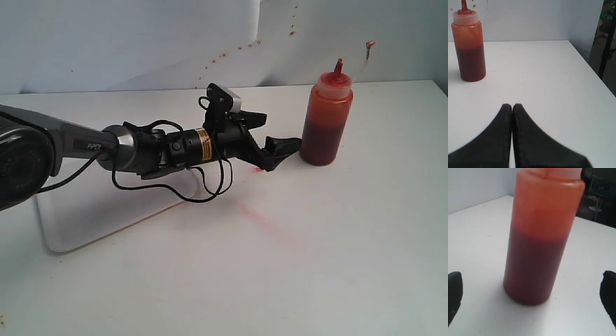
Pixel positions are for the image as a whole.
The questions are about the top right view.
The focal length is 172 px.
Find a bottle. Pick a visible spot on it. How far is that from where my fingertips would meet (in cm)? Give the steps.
Where the fingertips would meet: at (511, 125), depth ≈ 12.0 cm
Bottle: at (469, 52), depth ≈ 44.3 cm
Forward = object depth - fingertip depth = 44.3 - 12.0 = 32.3 cm
Right of the fingertips ≈ -10.4 cm
Down from the fingertips ≈ -9.6 cm
Distance = √(forward² + right² + down²) = √(32.3² + (-10.4)² + (-9.6)²) = 35.3 cm
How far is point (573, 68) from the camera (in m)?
0.522
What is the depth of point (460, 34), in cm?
41.9
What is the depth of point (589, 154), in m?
0.290
